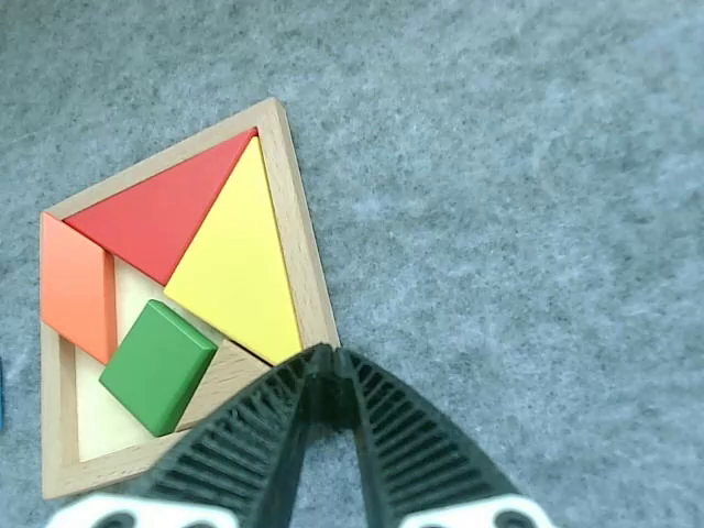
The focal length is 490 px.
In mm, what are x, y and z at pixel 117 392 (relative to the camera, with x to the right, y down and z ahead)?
(-86, 44, 173)

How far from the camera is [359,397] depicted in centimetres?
10.9

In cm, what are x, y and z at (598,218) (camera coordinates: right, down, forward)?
(6.7, -1.3, 14.4)

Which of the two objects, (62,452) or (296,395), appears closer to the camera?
(296,395)

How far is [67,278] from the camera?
19.8 cm

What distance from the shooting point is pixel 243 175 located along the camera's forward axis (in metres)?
0.181

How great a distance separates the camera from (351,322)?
16.1cm

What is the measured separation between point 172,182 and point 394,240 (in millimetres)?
92

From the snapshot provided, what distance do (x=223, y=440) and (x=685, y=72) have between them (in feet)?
0.526

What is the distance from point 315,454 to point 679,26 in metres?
0.172

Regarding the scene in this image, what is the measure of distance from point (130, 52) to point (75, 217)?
3.49 inches

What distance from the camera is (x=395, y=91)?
0.180 m

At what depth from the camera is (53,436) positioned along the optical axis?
0.180 metres

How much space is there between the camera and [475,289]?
0.492 feet

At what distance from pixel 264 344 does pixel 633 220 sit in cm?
11.6

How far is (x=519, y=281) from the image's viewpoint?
0.147 meters

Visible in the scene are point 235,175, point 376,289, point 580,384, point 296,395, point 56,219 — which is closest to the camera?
point 296,395

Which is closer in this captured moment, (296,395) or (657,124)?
(296,395)

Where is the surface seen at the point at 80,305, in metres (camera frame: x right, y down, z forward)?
(-0.109, 0.016, 0.191)

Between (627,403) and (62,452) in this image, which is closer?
(627,403)

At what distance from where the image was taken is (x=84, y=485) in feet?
0.554

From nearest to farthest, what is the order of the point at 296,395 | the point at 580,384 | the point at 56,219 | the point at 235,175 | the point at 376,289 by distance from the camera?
the point at 296,395 → the point at 580,384 → the point at 376,289 → the point at 235,175 → the point at 56,219

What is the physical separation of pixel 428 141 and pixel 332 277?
57 millimetres
